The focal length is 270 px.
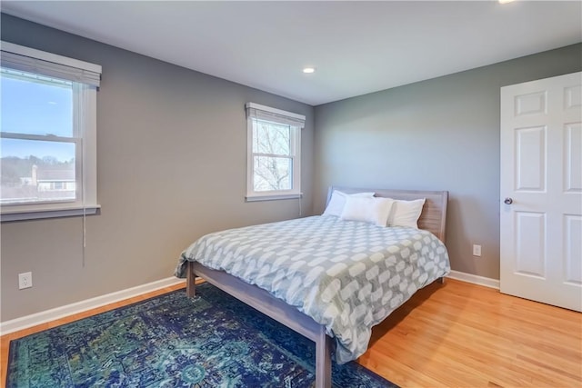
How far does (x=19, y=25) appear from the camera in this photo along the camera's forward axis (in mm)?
2021

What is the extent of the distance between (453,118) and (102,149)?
11.9ft

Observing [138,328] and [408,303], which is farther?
[408,303]

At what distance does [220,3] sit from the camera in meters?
1.86

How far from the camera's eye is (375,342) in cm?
191

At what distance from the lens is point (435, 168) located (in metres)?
3.25

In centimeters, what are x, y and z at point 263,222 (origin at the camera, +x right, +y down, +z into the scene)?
(-39, 39, 377)

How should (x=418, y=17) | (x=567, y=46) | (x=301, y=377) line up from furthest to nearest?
(x=567, y=46)
(x=418, y=17)
(x=301, y=377)

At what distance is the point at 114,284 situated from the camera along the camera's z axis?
8.24ft

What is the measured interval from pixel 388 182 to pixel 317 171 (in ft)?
4.04

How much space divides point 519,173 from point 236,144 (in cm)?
300

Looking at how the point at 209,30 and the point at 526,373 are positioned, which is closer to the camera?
the point at 526,373

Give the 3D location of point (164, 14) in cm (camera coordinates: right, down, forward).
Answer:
(-93, -132, 200)

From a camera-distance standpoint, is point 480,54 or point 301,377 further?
point 480,54

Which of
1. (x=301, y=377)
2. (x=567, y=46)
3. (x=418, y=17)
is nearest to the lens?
(x=301, y=377)

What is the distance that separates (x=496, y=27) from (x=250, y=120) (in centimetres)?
258

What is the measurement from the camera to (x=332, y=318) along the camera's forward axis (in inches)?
55.3

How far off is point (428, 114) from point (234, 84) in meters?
2.39

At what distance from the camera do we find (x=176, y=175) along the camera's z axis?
2887mm

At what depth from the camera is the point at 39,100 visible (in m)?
2.14

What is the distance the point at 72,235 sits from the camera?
2285 mm

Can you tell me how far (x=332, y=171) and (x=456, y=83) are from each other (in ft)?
6.34

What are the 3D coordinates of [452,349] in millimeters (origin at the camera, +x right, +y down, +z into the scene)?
(1074, 1035, 1809)
